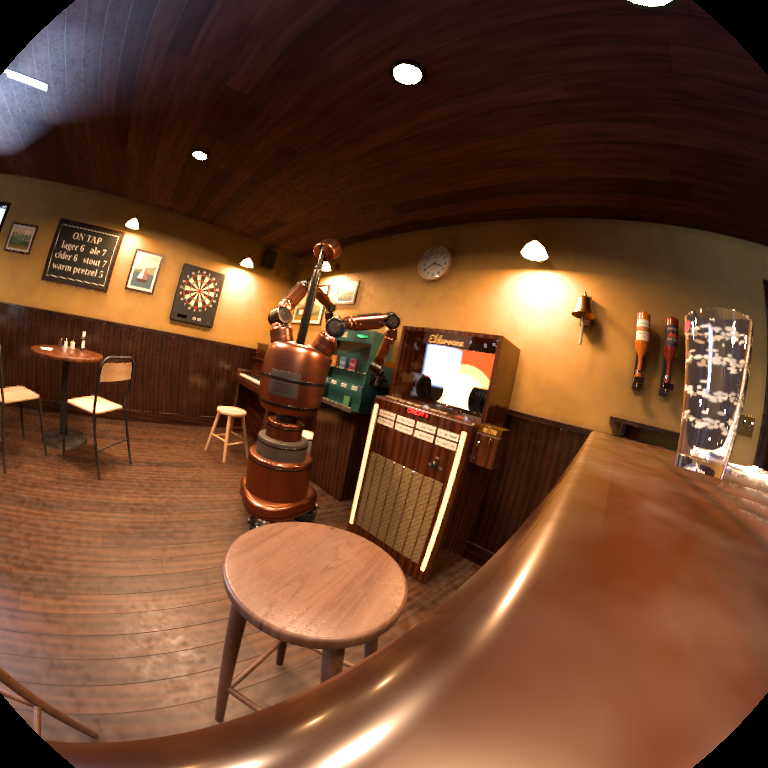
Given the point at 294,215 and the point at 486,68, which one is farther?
the point at 294,215

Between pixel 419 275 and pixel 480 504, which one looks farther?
pixel 419 275

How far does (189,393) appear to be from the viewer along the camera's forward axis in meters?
2.930

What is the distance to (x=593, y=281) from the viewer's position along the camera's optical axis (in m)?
1.383

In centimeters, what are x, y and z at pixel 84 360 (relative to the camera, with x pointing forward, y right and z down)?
(138.3, -220.4, -17.3)

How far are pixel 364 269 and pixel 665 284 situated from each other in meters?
2.490

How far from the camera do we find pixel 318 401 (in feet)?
5.250

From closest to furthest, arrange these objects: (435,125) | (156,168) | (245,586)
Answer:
(245,586) < (435,125) < (156,168)

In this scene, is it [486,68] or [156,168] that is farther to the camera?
[156,168]

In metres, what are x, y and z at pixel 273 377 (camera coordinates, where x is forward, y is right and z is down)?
(1.446, -0.564, -0.033)

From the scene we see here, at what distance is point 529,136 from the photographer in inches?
37.34

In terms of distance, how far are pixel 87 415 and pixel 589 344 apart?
172.73 inches

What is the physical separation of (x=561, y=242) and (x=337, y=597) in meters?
2.077

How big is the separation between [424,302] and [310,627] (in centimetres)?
217.6

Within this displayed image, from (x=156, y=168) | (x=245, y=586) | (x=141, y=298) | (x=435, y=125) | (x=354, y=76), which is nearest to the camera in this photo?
(x=245, y=586)

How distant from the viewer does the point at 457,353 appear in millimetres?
1904

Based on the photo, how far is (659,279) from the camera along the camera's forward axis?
3.588 ft

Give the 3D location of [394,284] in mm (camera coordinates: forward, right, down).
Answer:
(2439, 90, -850)

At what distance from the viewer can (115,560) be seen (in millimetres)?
789

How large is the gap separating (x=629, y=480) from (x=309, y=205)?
2.708 m

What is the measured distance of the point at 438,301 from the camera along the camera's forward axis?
2124mm

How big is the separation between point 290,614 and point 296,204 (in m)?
2.714

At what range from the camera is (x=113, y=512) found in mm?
1081
